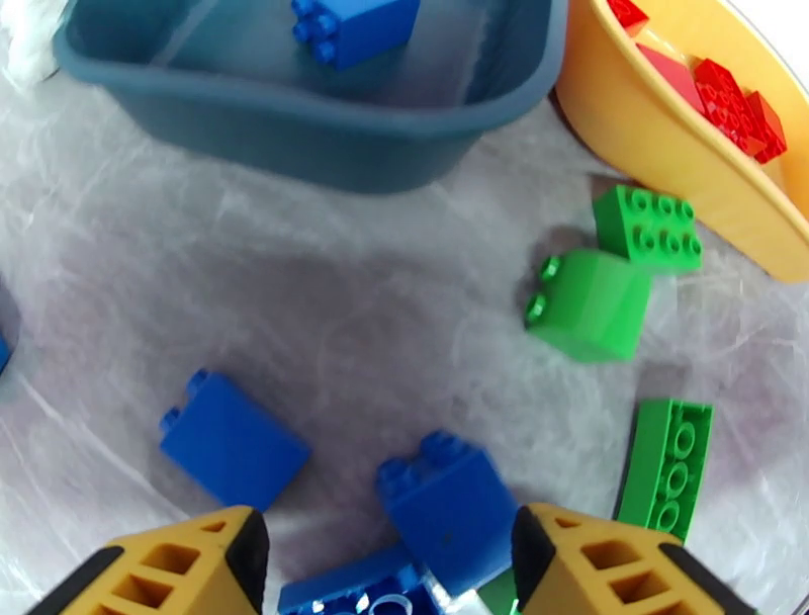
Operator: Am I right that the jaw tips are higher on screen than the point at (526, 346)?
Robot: no
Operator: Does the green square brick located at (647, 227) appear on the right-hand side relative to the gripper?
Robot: yes
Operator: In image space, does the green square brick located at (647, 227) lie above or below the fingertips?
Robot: above
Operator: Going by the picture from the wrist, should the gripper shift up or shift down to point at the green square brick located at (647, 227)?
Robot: up
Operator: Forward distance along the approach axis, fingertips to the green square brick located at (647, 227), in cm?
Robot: 8.5 cm
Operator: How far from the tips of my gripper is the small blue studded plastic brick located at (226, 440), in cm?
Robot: 5.8 cm
